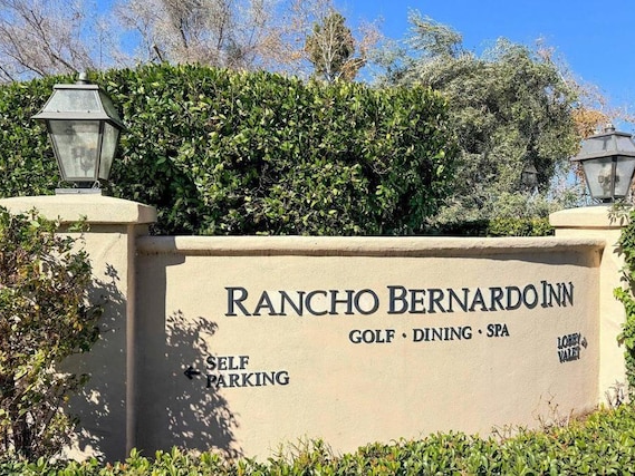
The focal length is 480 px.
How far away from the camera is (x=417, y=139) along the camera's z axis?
5.29m

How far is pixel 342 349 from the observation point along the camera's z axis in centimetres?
396

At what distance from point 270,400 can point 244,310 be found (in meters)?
0.75

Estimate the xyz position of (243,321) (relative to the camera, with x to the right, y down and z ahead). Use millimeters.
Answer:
(-581, 661, 3816)

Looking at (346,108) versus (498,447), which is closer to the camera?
(498,447)

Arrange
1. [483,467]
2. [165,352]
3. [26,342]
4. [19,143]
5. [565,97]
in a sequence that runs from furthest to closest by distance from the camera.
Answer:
[565,97]
[19,143]
[165,352]
[26,342]
[483,467]

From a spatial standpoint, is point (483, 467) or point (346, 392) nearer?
point (483, 467)

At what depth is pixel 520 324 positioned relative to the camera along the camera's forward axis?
177 inches

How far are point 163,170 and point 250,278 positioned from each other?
1.59 m

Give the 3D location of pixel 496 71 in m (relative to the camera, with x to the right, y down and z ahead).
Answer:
(5.56, -5.18, 14.89)

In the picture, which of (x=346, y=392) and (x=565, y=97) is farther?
(x=565, y=97)

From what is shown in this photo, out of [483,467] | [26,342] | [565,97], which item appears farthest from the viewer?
[565,97]

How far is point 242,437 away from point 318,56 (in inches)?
794

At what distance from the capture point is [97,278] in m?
3.38

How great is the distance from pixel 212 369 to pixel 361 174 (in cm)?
243

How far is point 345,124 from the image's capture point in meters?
4.85

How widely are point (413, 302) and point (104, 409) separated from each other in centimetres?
250

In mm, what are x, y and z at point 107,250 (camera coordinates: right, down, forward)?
(-1466, 86, 3394)

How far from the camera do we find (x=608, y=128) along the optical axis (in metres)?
5.09

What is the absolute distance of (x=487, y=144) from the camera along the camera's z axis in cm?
1510

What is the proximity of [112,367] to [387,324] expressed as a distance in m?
2.14

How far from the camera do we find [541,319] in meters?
4.60

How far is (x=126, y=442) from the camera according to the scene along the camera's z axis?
3431 millimetres
